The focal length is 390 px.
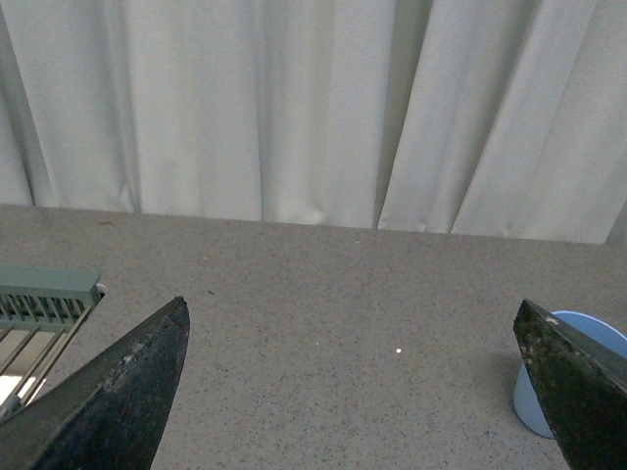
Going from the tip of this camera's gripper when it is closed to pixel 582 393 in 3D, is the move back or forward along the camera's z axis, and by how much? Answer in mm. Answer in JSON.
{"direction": "back", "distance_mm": 26}

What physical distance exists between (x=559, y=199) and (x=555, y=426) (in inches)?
25.53

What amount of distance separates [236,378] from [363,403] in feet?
0.43

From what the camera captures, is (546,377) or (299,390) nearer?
(546,377)

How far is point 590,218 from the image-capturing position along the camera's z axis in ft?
2.10

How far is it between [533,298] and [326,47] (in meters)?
0.44

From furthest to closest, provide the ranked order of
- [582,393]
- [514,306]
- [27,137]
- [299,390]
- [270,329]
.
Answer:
[27,137] > [514,306] > [270,329] > [299,390] > [582,393]

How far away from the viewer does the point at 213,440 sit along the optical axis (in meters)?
0.35

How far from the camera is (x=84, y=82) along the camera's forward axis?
1.794ft

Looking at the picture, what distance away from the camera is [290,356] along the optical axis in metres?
0.43

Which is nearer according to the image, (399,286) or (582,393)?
(582,393)

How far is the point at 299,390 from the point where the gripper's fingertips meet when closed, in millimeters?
322

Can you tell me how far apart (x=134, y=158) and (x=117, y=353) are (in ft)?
2.01

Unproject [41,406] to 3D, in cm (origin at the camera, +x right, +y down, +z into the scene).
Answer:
(-4.4, 2.7, 6.3)

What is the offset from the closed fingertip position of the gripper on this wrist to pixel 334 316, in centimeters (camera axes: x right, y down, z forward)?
(1.8, 7.2, 38.2)

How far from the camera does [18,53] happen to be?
20.09 inches

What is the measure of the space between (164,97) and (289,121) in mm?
181

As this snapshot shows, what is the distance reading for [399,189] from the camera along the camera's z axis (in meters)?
0.61

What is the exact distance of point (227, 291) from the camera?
51.2cm

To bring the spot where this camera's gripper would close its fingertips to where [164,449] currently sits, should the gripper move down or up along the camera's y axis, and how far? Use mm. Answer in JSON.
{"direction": "down", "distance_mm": 160}

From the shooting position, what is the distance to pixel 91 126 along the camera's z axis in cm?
58.3

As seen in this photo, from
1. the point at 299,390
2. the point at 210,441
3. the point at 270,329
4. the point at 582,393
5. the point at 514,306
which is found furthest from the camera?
the point at 514,306

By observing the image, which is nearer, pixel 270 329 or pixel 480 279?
pixel 270 329

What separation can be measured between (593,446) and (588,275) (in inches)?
24.83

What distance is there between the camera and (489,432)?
1.214 feet

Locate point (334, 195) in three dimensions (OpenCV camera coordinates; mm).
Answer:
(35, -74, 634)

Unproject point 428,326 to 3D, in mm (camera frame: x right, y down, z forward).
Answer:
(142, 105, 480)
